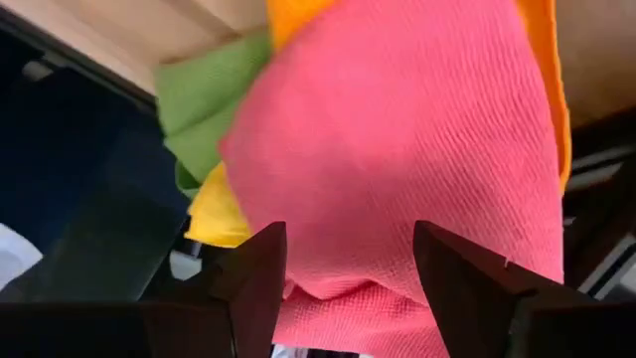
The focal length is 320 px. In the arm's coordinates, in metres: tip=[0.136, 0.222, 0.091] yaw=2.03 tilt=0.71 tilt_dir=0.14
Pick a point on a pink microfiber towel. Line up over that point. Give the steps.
Pink microfiber towel: at (398, 149)
Going straight down, the gripper lands at: (375, 149)
Offset right in the picture ≈ 0.009 m
Offset up in the picture ≈ 0.001 m
Picture right, in the arm's axes = (cos(yaw), sin(yaw)) = (cos(2.03), sin(2.03)) = (-0.443, 0.896)
Picture up, in the arm's axes = (-sin(yaw), cos(yaw)) = (-0.896, -0.443)
Move = offset right × picture right + offset up × picture up = 0.009 × (-0.443, 0.896) + 0.001 × (-0.896, -0.443) = (-0.005, 0.008) m
Target = tip + move = (0.136, 0.222) + (-0.005, 0.008) = (0.131, 0.230) m
Length of the move = √((-0.005)² + 0.008²) = 0.009 m
Lined up before the move (within 0.02 m)? 0.009 < 0.02, so yes
